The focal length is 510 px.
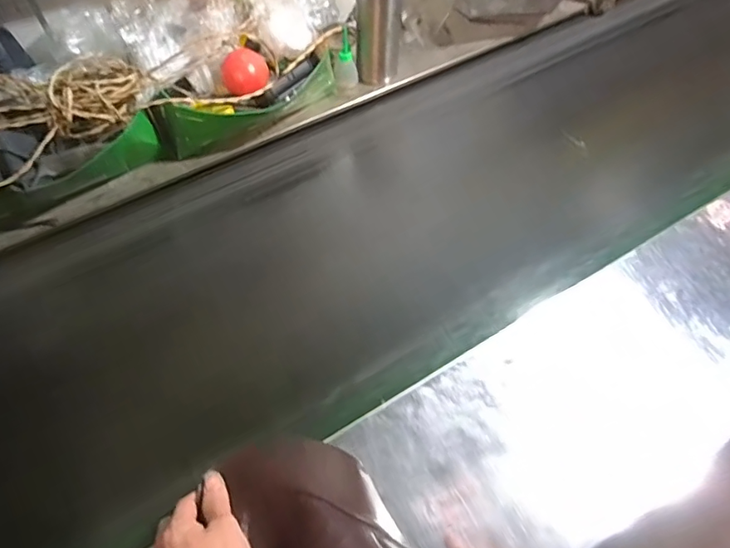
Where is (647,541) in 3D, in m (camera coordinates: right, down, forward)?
(0.711, 0.672, 1.425)

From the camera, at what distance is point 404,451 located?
0.595 m

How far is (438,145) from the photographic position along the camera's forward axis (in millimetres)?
1035

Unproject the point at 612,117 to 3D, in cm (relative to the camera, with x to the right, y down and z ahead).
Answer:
(54.2, -34.9, 113.4)

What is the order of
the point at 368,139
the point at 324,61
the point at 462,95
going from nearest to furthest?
the point at 324,61 → the point at 368,139 → the point at 462,95

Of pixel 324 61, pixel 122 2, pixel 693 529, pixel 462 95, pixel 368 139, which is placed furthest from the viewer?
pixel 693 529

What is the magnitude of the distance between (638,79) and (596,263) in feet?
1.994

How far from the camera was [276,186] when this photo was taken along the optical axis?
33.73 inches

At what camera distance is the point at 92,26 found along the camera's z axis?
709mm

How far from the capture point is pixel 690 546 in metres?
1.391

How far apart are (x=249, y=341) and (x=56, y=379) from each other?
240 millimetres

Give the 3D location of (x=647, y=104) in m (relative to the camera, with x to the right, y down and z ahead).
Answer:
(0.613, -0.375, 1.124)

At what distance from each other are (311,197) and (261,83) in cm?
21.4

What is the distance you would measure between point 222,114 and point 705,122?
99.2 centimetres

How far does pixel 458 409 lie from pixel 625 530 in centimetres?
111.7

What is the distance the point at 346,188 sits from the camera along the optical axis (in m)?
0.940

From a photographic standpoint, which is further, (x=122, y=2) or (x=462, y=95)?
(x=462, y=95)

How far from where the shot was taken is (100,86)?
27.34 inches

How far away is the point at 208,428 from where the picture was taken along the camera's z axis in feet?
2.110

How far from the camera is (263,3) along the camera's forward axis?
804mm

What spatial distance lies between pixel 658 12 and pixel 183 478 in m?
1.319

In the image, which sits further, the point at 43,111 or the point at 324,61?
the point at 324,61

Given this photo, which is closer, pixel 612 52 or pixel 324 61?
pixel 324 61
